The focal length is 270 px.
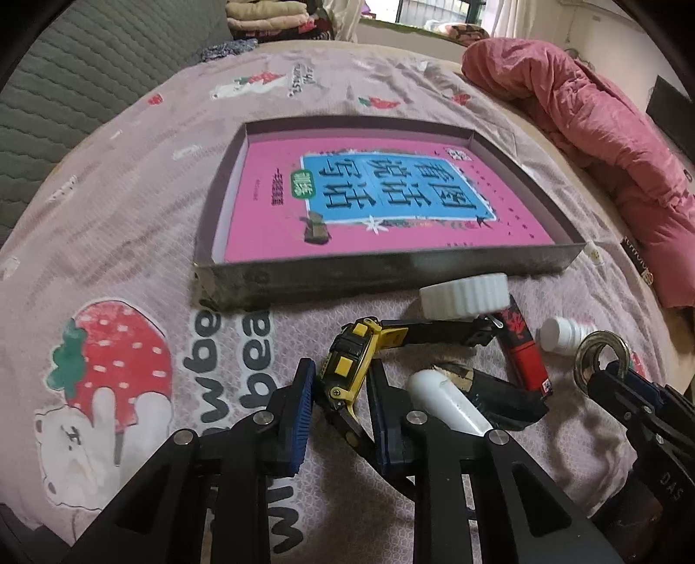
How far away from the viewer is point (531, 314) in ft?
0.529

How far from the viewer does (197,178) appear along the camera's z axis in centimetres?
21.5

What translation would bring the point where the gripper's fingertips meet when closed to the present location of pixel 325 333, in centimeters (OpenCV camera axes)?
(-1.0, -1.5, 1.8)

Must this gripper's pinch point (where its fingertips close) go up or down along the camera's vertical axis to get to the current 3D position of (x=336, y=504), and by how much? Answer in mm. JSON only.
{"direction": "down", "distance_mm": 65}

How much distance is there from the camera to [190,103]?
331 mm

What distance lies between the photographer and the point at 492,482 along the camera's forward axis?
51 millimetres

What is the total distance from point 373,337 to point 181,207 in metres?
0.198

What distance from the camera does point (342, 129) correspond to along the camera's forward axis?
0.273 metres

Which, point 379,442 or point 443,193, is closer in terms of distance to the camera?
point 379,442

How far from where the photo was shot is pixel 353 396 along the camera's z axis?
9.7 centimetres

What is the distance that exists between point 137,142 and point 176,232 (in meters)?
0.257

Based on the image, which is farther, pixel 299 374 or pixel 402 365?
pixel 402 365

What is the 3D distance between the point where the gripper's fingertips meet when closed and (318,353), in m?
0.019

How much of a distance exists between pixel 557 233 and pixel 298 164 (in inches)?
10.50

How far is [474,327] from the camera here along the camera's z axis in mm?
136

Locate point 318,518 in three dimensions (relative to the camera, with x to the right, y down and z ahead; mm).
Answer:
(-12, 105, 96)

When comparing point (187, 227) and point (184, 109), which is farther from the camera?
point (184, 109)

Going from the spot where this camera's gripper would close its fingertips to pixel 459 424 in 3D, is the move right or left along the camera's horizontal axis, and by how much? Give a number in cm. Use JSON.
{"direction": "right", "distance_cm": 5.2}

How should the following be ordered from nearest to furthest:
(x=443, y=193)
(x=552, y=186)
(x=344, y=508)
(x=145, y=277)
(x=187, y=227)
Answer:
(x=344, y=508)
(x=145, y=277)
(x=187, y=227)
(x=443, y=193)
(x=552, y=186)

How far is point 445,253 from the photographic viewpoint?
139 mm

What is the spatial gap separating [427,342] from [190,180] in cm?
25.0

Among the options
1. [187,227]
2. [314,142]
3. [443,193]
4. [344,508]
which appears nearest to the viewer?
[344,508]

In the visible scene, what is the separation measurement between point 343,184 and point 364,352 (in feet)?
0.545

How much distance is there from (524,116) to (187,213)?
0.951 meters

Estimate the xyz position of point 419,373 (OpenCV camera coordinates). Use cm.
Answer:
(3.7, 3.7, 12.3)

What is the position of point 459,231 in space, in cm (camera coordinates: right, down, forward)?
(9.3, -5.4, 19.6)

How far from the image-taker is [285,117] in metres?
0.251
